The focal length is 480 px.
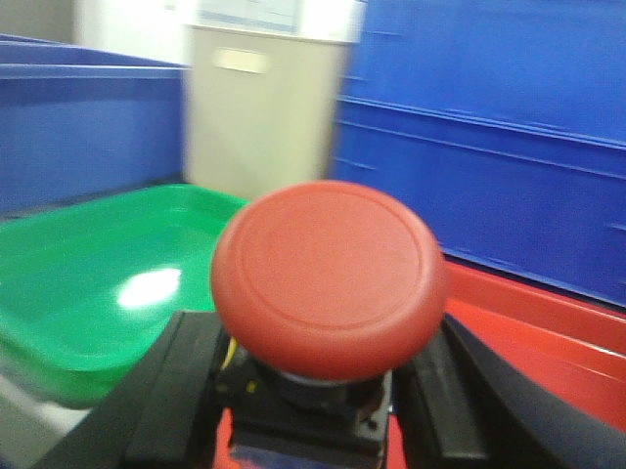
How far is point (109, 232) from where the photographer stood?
0.552 meters

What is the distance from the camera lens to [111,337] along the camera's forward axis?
14.71 inches

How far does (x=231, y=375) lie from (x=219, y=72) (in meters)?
0.616

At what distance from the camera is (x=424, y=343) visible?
0.074 metres

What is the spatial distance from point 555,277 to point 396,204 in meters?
0.511

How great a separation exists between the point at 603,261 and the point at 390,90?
0.295 meters

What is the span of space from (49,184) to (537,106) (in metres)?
0.574

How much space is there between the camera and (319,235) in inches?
3.26

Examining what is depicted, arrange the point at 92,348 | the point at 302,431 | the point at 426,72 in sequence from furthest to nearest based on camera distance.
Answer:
the point at 426,72
the point at 92,348
the point at 302,431

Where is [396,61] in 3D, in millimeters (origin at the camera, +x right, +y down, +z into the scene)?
(98, -184, 564)

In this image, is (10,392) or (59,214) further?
(59,214)

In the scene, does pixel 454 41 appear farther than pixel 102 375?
Yes

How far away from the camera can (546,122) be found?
50.1cm

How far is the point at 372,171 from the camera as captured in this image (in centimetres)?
61.1

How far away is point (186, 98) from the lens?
0.708 metres

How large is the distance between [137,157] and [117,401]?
2.221 feet

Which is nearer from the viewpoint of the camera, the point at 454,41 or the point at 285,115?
the point at 454,41

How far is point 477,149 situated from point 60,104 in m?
0.491

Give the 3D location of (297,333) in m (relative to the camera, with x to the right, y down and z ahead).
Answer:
(-0.002, 0.017, 0.070)

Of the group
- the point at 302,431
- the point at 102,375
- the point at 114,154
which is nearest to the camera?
the point at 302,431

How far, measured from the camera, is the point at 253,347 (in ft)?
0.235

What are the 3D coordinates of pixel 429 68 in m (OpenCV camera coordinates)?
(0.133, -0.170, 0.548)

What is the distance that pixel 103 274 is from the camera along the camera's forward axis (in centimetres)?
46.5
